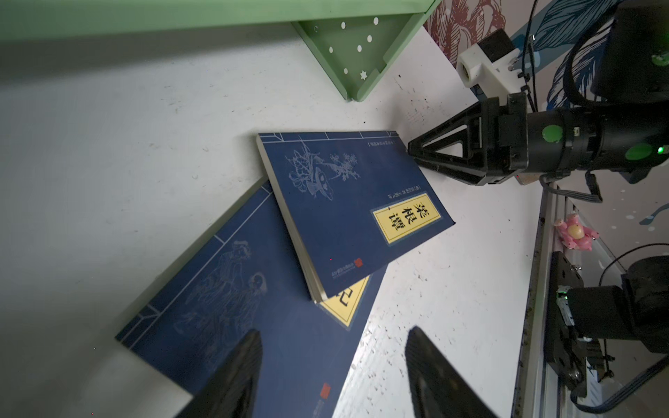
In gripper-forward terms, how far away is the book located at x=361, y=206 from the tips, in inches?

5 inches

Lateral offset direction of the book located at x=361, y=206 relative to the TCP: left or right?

Right

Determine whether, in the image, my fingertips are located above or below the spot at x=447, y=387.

Above

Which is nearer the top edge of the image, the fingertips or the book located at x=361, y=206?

The book located at x=361, y=206

